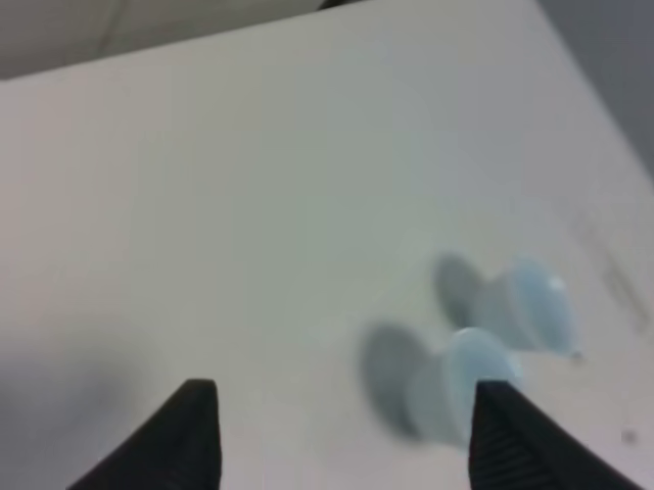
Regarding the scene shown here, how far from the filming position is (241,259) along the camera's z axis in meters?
0.238

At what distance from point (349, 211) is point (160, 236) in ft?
0.323

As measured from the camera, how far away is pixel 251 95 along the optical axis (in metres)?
0.278

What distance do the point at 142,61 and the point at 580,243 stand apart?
0.315 metres

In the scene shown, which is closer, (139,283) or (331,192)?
(139,283)

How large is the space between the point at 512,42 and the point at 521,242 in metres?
0.188

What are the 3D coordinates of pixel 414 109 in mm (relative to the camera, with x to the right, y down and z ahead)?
(48, -81, 361)

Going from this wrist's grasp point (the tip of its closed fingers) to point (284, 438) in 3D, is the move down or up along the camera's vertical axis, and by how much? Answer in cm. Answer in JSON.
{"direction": "down", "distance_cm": 3.7}

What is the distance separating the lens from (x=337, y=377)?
24.7 cm

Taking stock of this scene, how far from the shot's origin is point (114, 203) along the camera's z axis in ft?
0.698

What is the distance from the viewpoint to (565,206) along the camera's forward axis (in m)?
0.438

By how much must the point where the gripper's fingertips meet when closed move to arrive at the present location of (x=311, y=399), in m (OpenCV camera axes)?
(-0.011, 0.027, 0.111)

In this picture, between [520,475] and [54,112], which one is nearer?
[520,475]

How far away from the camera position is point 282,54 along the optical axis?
0.996 feet

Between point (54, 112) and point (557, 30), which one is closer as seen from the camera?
point (54, 112)

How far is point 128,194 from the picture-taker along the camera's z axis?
0.218 metres

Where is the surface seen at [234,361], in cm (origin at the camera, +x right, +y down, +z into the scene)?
(-3.4, 4.0, 21.9)

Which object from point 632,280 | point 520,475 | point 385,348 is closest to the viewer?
point 520,475

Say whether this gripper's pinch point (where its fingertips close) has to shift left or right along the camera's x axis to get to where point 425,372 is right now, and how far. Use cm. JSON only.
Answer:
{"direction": "right", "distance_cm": 3.8}

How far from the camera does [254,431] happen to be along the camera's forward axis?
21.5cm

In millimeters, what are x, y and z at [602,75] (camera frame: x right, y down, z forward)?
(258, -167, 599)

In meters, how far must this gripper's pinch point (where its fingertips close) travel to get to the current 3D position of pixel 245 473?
0.100

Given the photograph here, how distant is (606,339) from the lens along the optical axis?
407 millimetres

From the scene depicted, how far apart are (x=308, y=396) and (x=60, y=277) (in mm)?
97

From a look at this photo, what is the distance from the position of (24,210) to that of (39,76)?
0.052 metres

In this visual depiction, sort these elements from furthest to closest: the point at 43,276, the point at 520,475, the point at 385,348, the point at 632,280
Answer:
the point at 632,280 → the point at 385,348 → the point at 43,276 → the point at 520,475

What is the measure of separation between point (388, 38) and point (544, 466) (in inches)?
12.83
